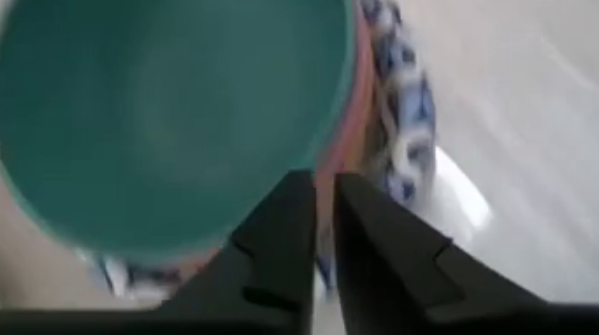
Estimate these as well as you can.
### Does the ray from the fingers go within 2.6 centimetres of the green bowl seen at x=173, y=55? Answer yes or no.
no

### The green bowl seen at x=173, y=55: how far in front of the fingers, along the direction the hand points? [cm] Just the number.
14.4

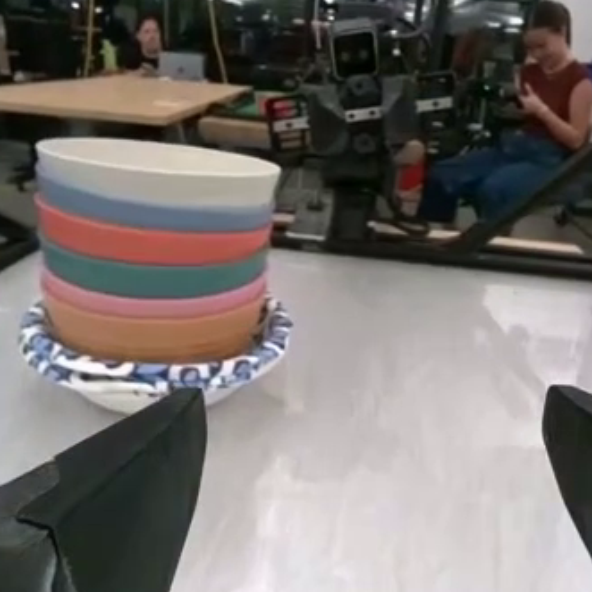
### The blue-patterned white bowl seen at x=124, y=387: how far in front of the fingers, along the direction the hand points? [cm] Just the number.
23.1

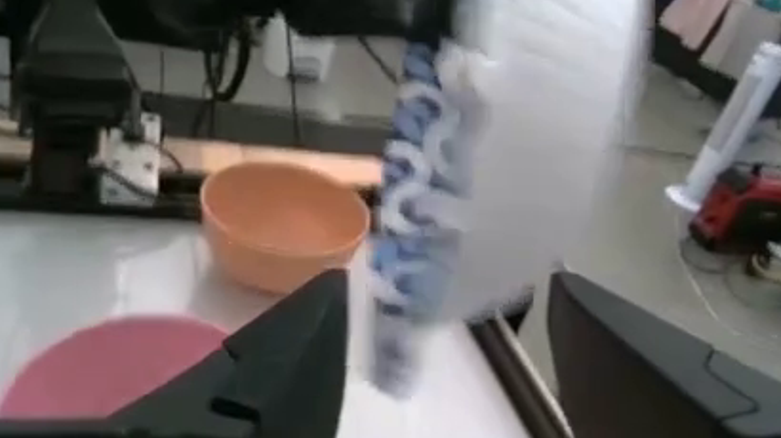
### The pink bowl seen at x=111, y=362: how far in front of the fingers, along the direction the hand points? [cm] Just the number.
23.2

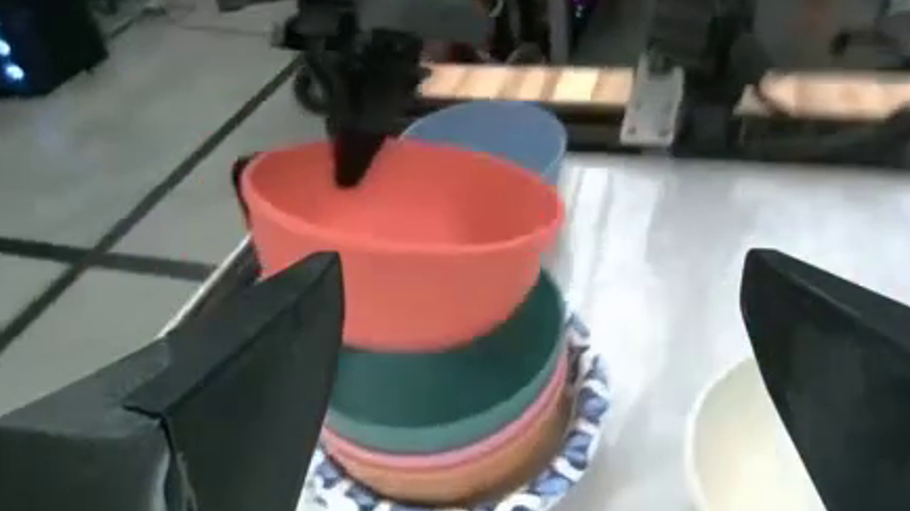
### The dark green bowl seen at x=419, y=402: how far in front of the fingers, along the direction the hand points? [cm] Just the number.
16.5

